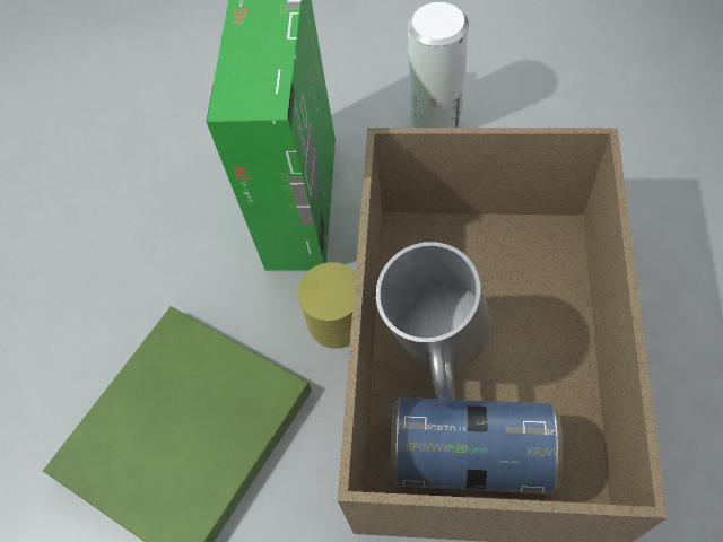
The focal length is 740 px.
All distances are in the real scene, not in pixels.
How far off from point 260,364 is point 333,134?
25.5 centimetres

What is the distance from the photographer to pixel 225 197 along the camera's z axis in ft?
2.405

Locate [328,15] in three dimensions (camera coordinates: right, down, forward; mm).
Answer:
(-38, -293, 847)

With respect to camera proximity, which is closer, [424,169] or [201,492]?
[201,492]

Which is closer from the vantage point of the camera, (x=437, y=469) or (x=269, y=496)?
(x=437, y=469)

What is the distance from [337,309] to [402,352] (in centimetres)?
7.6

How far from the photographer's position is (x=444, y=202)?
68.4cm

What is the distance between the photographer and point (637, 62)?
0.776m

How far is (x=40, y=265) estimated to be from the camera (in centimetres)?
71.1

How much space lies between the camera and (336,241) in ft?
2.290

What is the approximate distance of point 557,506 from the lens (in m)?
0.451

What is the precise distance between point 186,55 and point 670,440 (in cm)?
63.2

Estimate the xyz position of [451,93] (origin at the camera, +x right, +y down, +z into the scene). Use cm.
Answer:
(8.4, -16.5, 68.7)

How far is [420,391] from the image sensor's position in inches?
24.26

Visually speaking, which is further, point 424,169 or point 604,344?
point 424,169

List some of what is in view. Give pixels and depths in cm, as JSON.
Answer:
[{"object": "can", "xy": [437, 64], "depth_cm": 65.1}, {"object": "mug", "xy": [435, 307], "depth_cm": 60.8}, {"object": "box", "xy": [180, 433], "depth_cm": 59.6}]

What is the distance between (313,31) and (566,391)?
1.192 ft

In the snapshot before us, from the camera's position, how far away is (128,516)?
567 millimetres
